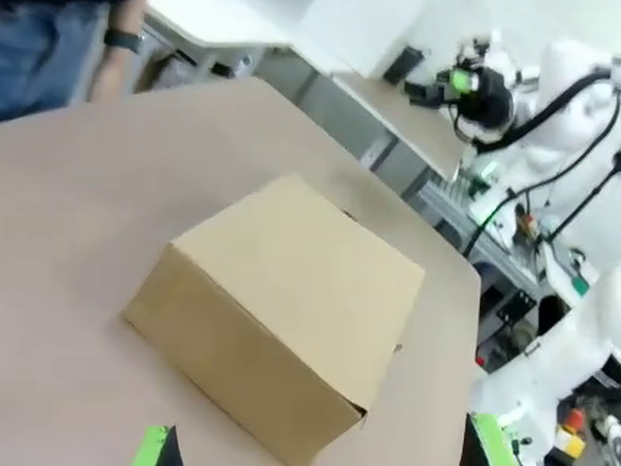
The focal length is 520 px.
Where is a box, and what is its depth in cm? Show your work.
Pixel: (277, 303)
Opposite edges: (194, 228), (378, 388)
Size in the image = √((378 − 194)² + (388 − 228)²) = 244 px
Real size ≈ 17.9 cm
Distance from the camera = focal length × real size / size in the image = 520 × 17.9 / 244 = 38.1 cm
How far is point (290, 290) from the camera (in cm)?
39.8
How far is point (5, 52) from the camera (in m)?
0.484
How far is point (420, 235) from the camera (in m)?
0.905
